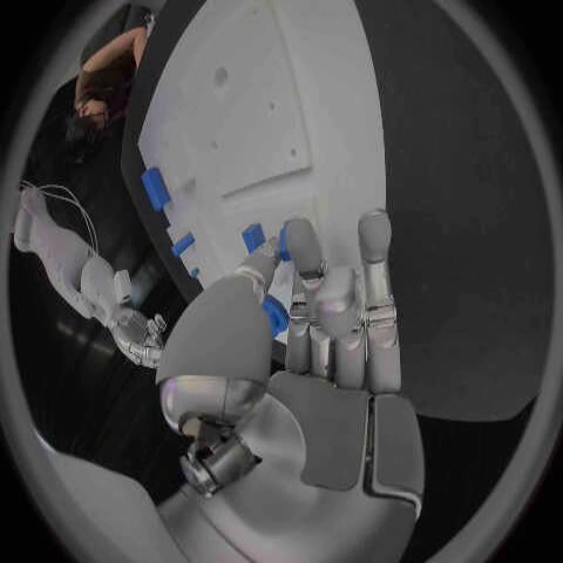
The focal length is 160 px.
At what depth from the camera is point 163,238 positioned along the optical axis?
1.231 feet

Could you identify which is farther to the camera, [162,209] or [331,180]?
[162,209]

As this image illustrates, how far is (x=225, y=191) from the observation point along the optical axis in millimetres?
146

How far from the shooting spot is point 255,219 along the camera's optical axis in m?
0.149

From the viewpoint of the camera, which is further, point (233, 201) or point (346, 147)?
point (233, 201)

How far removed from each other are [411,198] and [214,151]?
0.170 m

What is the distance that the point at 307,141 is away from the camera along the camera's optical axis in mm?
94

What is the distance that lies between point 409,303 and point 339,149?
122 mm

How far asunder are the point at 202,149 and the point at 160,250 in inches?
19.07

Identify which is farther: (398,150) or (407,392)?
(407,392)

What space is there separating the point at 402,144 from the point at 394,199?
0.031 meters

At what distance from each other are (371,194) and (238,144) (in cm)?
10.8

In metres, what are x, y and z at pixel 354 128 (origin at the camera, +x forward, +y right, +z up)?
(0.074, 0.045, 0.077)

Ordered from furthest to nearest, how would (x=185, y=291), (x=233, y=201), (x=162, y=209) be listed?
(x=185, y=291)
(x=162, y=209)
(x=233, y=201)

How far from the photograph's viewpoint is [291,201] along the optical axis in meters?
0.120

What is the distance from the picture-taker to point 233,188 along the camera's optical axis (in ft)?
0.454

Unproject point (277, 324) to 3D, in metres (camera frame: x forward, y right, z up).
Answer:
(0.226, -0.008, -0.049)

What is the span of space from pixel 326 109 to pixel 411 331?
0.179 meters

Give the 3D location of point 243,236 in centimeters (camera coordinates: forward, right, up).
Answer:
(14.1, -3.6, 3.4)

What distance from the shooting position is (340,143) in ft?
0.276

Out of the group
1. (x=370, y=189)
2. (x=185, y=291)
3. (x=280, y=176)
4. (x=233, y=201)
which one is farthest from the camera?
(x=185, y=291)

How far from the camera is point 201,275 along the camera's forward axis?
0.292 metres

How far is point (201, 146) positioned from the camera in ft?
0.427
